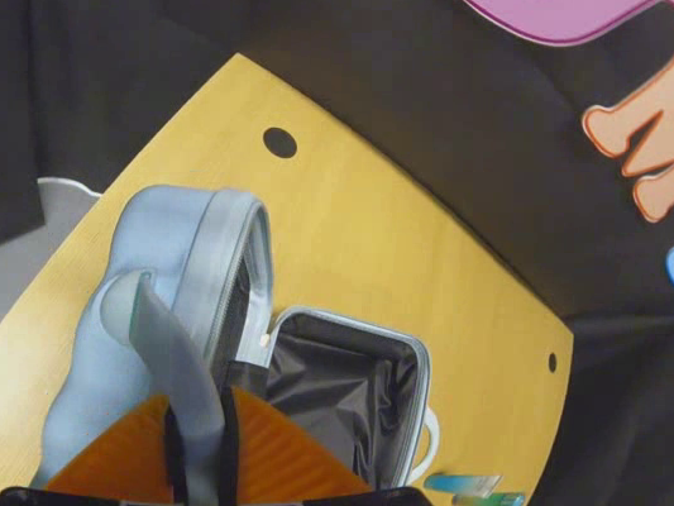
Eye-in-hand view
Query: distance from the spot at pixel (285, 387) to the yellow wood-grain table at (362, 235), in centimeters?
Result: It comes to 26.9 centimeters.
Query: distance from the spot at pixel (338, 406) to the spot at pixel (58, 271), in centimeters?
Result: It comes to 35.4 centimeters.
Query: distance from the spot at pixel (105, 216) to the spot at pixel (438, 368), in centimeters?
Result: It comes to 52.3 centimeters.
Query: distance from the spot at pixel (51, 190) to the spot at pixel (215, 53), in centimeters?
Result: It comes to 71.7 centimeters.
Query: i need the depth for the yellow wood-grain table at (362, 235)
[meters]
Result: Somewhere near 0.584 meters.
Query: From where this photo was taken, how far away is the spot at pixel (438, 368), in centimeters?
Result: 59.8 centimeters or so.
